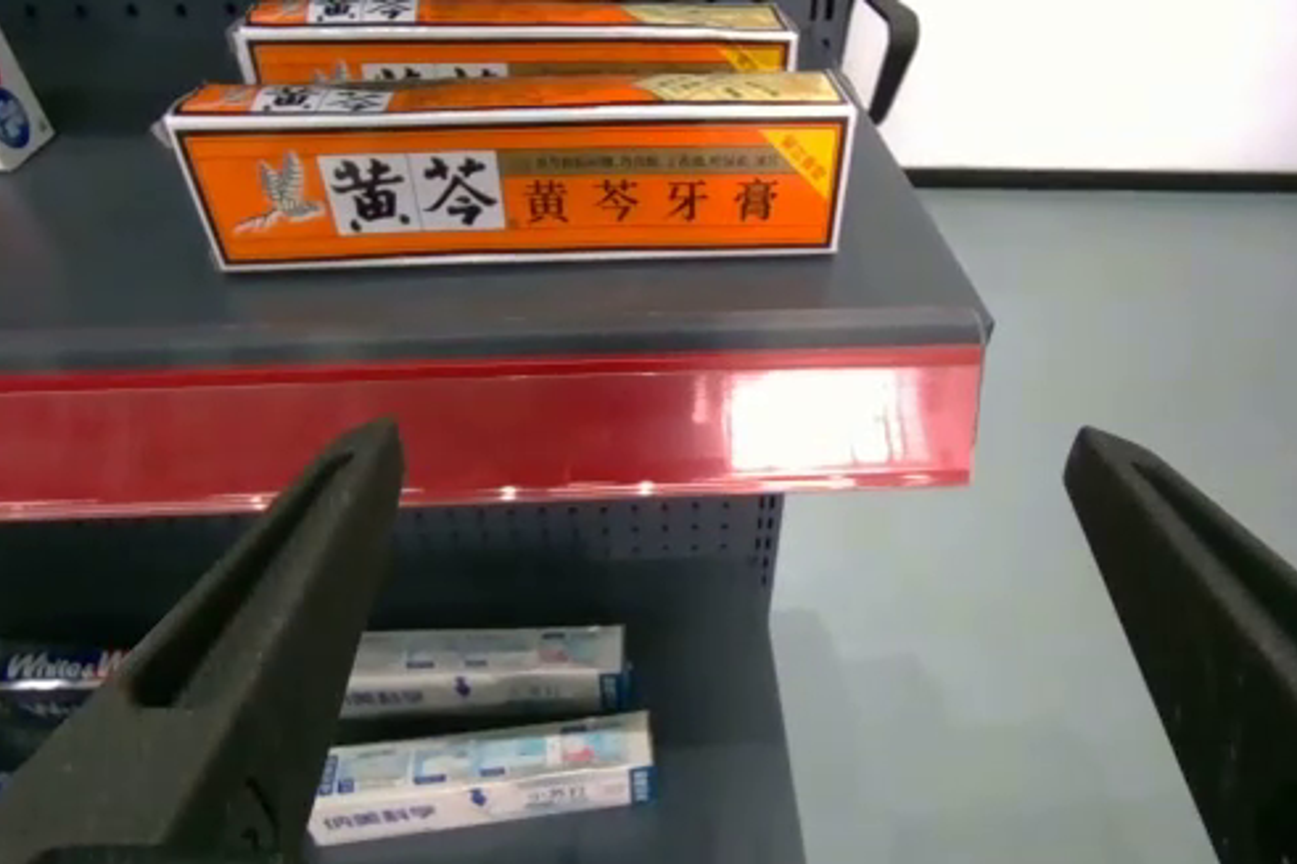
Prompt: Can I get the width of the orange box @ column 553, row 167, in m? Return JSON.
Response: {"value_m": 0.052}

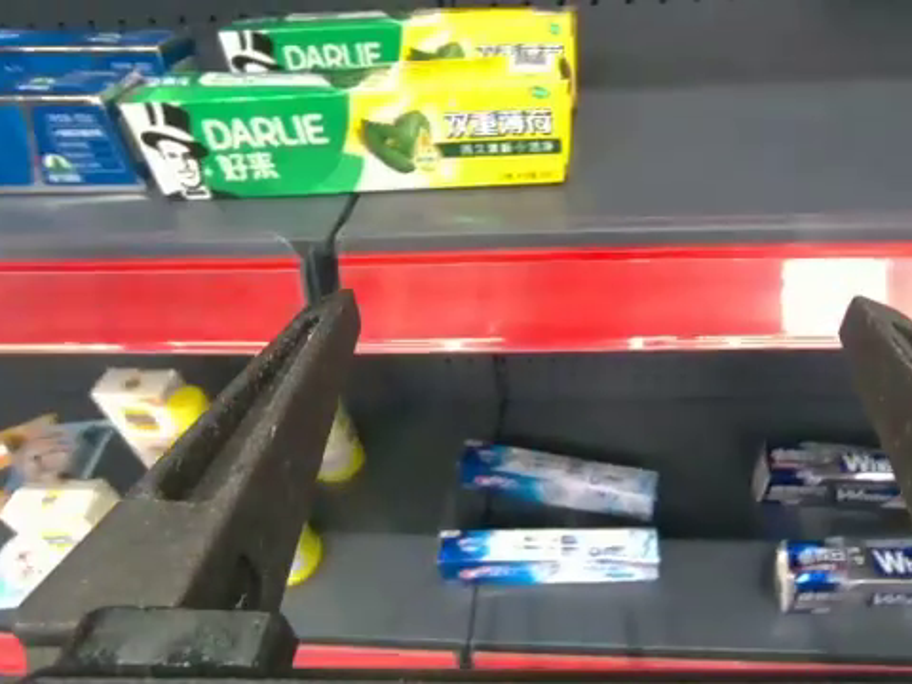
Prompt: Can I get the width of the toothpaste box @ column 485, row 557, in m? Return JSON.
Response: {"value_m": 0.047}

